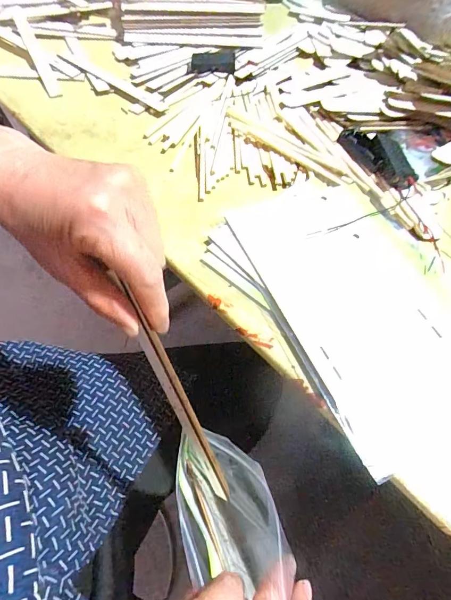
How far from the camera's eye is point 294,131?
16.26 inches

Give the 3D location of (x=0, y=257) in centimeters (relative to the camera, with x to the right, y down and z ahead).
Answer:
(-65.3, -12.4, 107.2)

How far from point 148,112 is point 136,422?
359mm

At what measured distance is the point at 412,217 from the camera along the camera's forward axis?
352 millimetres

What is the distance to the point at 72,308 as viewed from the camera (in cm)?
106.9

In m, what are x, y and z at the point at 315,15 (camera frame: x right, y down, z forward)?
(0.154, -0.487, 0.631)

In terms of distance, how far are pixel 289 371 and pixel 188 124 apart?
1.022 feet

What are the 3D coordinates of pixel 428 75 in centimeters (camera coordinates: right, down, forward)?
(25.0, -27.7, 45.5)

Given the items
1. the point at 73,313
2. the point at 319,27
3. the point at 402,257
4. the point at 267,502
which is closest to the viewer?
the point at 267,502

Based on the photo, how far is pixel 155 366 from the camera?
250 mm

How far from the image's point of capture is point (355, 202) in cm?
35.7

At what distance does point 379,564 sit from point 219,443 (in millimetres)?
843

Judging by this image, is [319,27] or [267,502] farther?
[319,27]

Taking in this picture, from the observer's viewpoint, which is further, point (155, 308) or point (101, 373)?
point (101, 373)

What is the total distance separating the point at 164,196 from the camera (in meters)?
0.363

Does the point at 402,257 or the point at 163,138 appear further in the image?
the point at 163,138

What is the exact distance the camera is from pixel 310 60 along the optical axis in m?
0.550

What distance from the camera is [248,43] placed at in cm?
52.7

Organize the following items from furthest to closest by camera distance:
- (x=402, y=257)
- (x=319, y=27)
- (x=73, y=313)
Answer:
(x=73, y=313) > (x=319, y=27) > (x=402, y=257)

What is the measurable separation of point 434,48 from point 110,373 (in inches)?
25.51

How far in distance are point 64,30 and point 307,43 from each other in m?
0.355

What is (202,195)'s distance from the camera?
361 mm

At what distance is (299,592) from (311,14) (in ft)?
2.583
